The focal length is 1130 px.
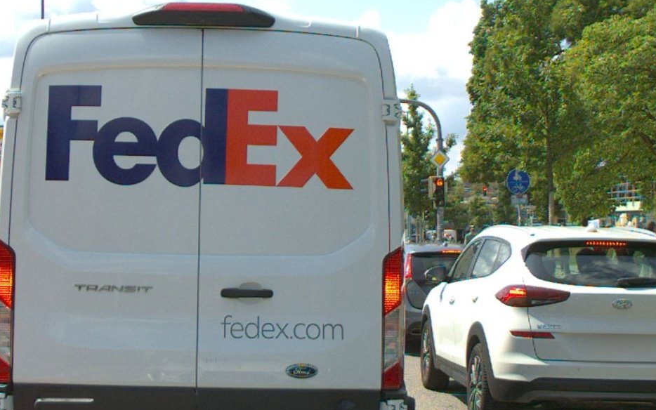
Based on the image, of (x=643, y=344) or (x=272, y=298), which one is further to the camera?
(x=643, y=344)

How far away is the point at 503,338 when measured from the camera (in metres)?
8.94

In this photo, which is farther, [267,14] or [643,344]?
[643,344]

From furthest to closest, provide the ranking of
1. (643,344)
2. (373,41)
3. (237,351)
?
(643,344), (373,41), (237,351)

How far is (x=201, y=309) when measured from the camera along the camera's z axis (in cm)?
512

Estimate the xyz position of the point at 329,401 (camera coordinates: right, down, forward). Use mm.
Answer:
(6, 849, 5143)

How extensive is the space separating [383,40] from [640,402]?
4642 mm

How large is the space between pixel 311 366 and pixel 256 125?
3.53 ft

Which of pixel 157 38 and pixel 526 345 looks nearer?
pixel 157 38

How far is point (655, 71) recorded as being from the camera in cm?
3461

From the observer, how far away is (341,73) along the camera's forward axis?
529cm

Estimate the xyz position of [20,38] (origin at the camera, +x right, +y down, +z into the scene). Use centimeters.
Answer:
(-141, -73, 514)

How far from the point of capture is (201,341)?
5103 millimetres

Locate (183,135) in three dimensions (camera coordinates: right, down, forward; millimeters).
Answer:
(-663, -306, 5183)

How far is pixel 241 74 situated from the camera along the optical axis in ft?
17.3

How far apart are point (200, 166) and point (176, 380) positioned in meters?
0.94

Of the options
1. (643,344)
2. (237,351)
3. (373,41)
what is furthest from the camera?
(643,344)

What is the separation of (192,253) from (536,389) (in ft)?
14.0

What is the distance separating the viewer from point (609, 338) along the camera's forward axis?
28.5 feet

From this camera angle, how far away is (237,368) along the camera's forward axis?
5031 millimetres

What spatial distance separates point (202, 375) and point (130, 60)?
4.67 feet

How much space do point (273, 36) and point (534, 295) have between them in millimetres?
4173

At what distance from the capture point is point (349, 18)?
5.37 metres
